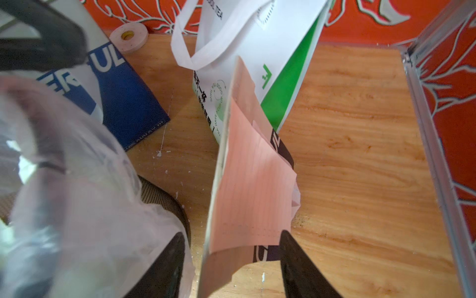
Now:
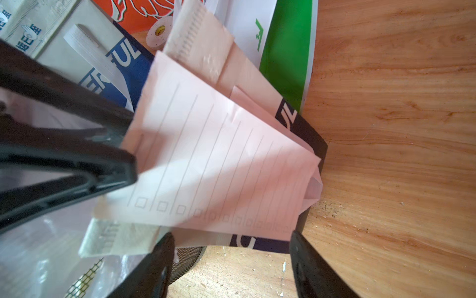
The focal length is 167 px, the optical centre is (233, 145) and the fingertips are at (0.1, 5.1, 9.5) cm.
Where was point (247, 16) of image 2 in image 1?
[254, 59]
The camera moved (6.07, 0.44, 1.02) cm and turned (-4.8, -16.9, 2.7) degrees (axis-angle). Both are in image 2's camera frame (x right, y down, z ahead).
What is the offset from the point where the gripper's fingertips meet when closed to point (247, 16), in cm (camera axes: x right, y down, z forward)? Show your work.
Match in image 1: (254, 59)
Lens distortion: small
With the camera's turn undone = (254, 59) rotated by (4.8, 16.9, -2.7) degrees = (305, 30)
Parallax in x = 305 − 247 = 58 px
Pixels from centre = 305 − 233 = 72 px
Depth = (focal length × move right − pixels from centre × move ahead) ÷ parallax = (167 × 6.07 − 72 × 1.02) ÷ 58 = (1013.69 − 73.44) ÷ 58 = 940.25 ÷ 58 = 16.2 cm
Right of the camera ≈ 1.4 cm
Down from the camera ≈ -11.6 cm
From the fingertips = (right, down, depth) − fingertips = (1.4, -11.6, 16.2) − (0.1, 5.1, 9.5) = (1.3, -16.7, 6.7) cm
Between the fingers? no
